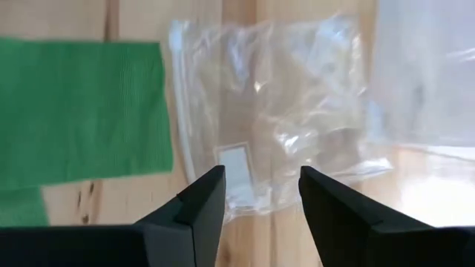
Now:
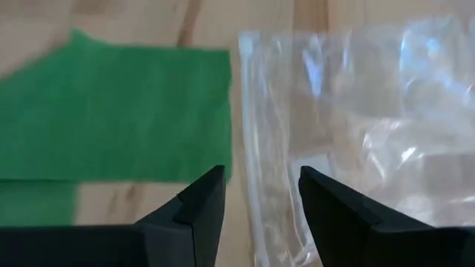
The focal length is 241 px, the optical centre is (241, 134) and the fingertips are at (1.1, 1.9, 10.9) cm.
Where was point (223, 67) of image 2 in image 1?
[155, 60]
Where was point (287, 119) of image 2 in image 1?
[216, 115]
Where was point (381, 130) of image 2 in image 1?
[291, 121]
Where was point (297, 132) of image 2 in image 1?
[224, 127]
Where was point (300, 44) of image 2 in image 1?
[227, 37]
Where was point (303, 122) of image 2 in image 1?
[229, 118]
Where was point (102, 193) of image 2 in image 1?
[66, 191]
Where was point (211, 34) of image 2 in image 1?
[136, 25]
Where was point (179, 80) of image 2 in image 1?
[114, 79]
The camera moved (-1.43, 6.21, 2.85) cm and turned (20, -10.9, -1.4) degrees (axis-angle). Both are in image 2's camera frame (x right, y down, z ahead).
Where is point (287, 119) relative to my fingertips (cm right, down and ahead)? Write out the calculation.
In image 1: (216, 115)
Lens distortion: small
With the camera's turn undone = (216, 115) rotated by (-20, 10.9, 1.4) degrees = (262, 201)
Disparity in y = 201 - 119 = 82 px
Pixels from centre = 201 - 134 = 67 px
Depth = (focal length * move down - pixels from centre * move ahead) / disparity = (241 * 6.21 - 67 * 2.85) / 82 = (1496.61 - 190.95) / 82 = 1305.66 / 82 = 15.9 cm
Right of the camera = (x - centre x) * depth / focal length = (287 - 241) * 15.9 / 241 = 3.0 cm
Down from the camera = (y - centre y) * depth / focal length = (119 - 134) * 15.9 / 241 = -1.0 cm
From the fingertips = (right, down, depth) - fingertips = (3.0, -1.0, 15.9) - (1.1, 1.9, 10.9) = (1.9, -2.9, 5.0) cm
If I closed now, would that point be between the fingertips? no
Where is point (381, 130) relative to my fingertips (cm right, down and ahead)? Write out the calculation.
In image 1: (291, 121)
Lens distortion: small
With the camera's turn undone = (291, 121) rotated by (-20, 10.9, 1.4) degrees = (345, 211)
Disparity in y = 211 - 130 = 81 px
Pixels from centre = 211 - 134 = 77 px
Depth = (focal length * move down - pixels from centre * move ahead) / disparity = (241 * 6.21 - 77 * 2.85) / 81 = (1496.61 - 219.45) / 81 = 1277.16 / 81 = 15.8 cm
Right of the camera = (x - centre x) * depth / focal length = (381 - 241) * 15.8 / 241 = 9.2 cm
Down from the camera = (y - centre y) * depth / focal length = (130 - 134) * 15.8 / 241 = -0.3 cm
From the fingertips = (right, down, depth) - fingertips = (9.2, -0.3, 15.8) - (1.1, 1.9, 10.9) = (8.1, -2.2, 4.9) cm
If I closed now, would that point be between the fingertips? no
